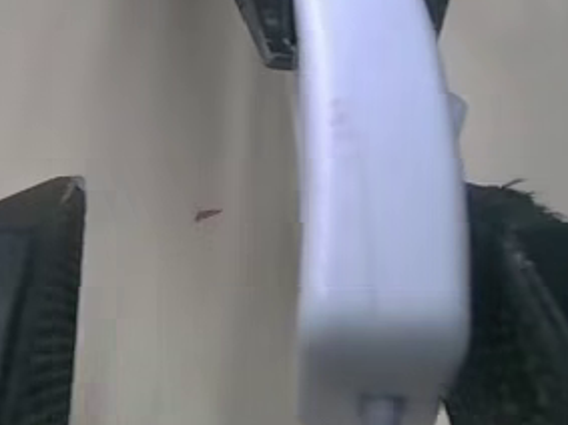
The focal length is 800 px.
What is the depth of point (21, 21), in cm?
25.1
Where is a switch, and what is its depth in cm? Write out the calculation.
Pixel: (378, 167)
Opposite edges: (300, 182), (462, 180)
Span in pixels = √((462 - 300)² + (182 - 180)²) = 162 px
Actual span ≈ 1.4 cm
Distance = focal length × actual span / span in pixels = 800 × 1.4 / 162 = 6.9 cm
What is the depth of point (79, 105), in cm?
22.5
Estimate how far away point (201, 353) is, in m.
0.176
